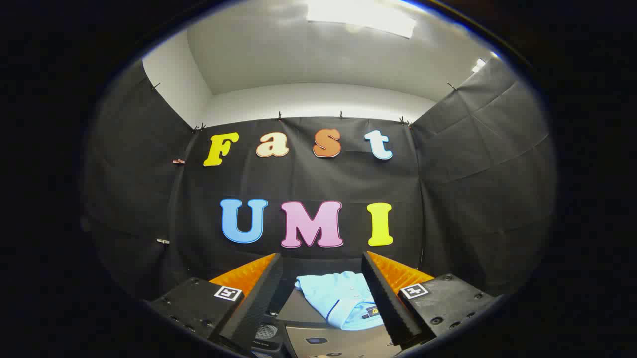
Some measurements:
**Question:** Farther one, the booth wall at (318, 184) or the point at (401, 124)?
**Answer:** the point at (401, 124)

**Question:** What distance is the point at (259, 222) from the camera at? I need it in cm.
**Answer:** 90.0 cm

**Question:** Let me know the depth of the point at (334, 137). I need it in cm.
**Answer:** 115.1 cm

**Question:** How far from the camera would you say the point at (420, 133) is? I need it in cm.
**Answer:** 104.0 cm

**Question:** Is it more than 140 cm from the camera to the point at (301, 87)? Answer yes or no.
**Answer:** yes

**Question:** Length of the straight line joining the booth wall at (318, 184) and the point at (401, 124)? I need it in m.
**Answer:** 0.979 m

